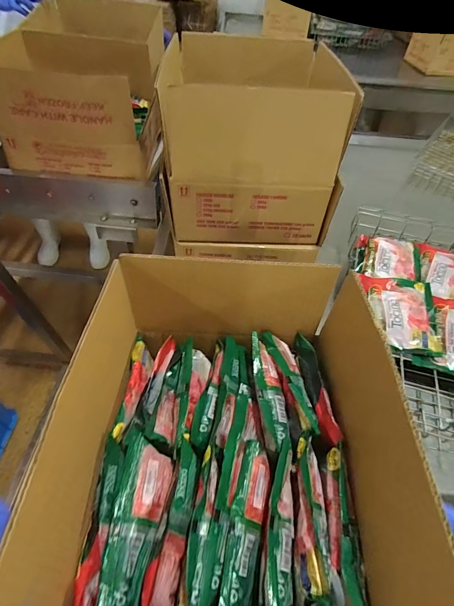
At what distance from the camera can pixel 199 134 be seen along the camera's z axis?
48.1 cm

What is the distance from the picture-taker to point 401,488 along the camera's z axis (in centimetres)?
26.4

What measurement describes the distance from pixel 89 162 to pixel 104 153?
44 mm

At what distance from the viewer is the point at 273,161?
501mm

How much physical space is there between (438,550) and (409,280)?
18.95 inches

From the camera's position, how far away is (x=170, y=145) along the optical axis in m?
0.483

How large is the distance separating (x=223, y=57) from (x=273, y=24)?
1.604 m

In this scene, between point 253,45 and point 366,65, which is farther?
point 366,65

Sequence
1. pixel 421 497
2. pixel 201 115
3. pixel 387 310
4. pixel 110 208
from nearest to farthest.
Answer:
1. pixel 421 497
2. pixel 201 115
3. pixel 387 310
4. pixel 110 208

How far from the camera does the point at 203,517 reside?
314 mm

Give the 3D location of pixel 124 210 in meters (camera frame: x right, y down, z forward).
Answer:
(-0.254, -0.227, 0.840)

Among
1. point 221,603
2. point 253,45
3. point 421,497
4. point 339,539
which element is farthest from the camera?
point 253,45

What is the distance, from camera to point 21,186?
0.787m

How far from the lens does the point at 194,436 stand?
37.6cm

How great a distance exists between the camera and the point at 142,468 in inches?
13.14

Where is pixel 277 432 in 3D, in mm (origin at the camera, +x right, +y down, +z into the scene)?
(56, 142, 372)

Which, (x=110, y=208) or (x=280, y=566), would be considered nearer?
(x=280, y=566)

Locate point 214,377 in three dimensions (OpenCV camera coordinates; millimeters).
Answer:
(-16, 94, 429)

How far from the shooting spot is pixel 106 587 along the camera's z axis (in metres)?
0.272

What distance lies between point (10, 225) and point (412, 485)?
192.2cm

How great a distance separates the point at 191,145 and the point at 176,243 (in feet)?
0.555

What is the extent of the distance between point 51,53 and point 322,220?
79.7 centimetres

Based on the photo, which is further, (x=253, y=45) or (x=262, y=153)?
(x=253, y=45)
